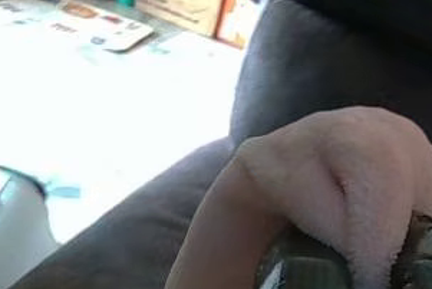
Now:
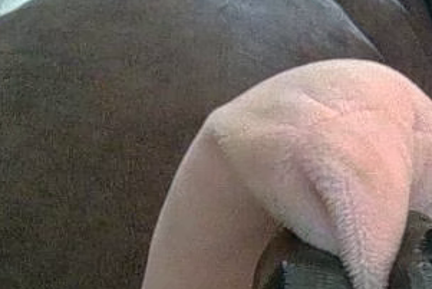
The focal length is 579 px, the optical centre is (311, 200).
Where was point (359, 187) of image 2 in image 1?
moved
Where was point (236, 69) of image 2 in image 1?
out of view
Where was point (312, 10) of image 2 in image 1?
hidden
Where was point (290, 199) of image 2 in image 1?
moved
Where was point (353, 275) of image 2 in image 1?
moved
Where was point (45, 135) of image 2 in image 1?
out of view
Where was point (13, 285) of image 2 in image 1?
out of view
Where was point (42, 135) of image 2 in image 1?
out of view
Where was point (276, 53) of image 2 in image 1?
out of view
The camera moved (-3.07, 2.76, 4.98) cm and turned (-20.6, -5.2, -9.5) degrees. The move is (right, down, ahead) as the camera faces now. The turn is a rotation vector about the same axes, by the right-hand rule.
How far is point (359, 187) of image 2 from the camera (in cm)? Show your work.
Match in image 1: it moved, so can't triangulate
Depth ≈ 7.7 cm
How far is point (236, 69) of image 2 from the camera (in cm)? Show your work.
Match in image 1: out of view, so can't triangulate
Depth ≈ 33.7 cm
